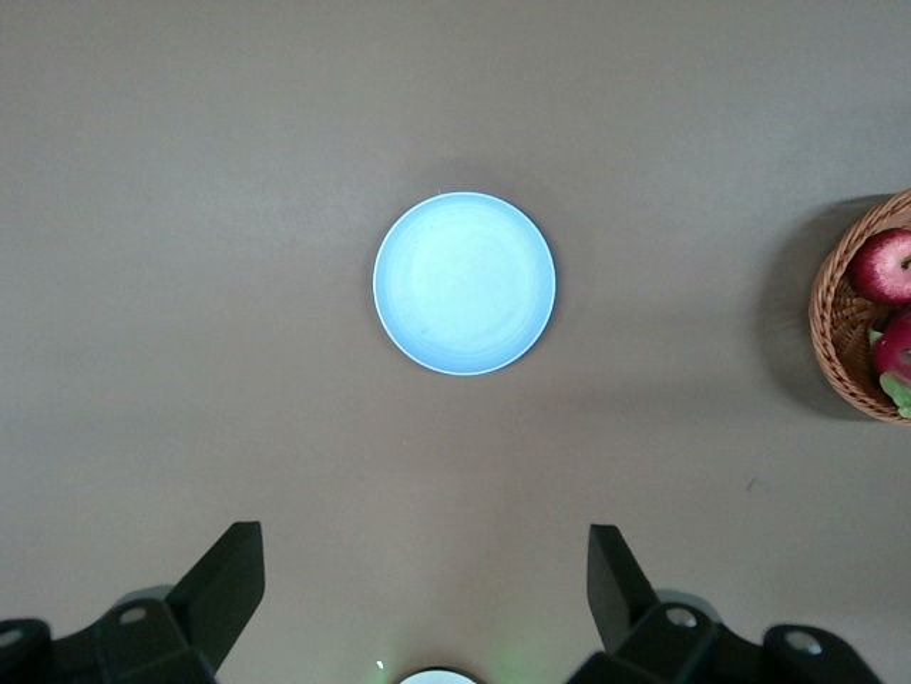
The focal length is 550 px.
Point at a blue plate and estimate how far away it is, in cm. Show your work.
Position in the image: (464, 282)
Endpoints: (373, 284), (555, 284)
Span in the image = 555 - 373 = 182 px
Physical span ≈ 19.9 cm
Distance = focal length * physical span / span in the image = 550 * 19.9 / 182 = 60.1 cm
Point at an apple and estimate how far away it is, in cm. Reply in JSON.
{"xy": [883, 267], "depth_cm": 51.7}
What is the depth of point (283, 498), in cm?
68.5
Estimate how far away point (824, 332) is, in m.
0.55
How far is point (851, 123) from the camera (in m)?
0.57
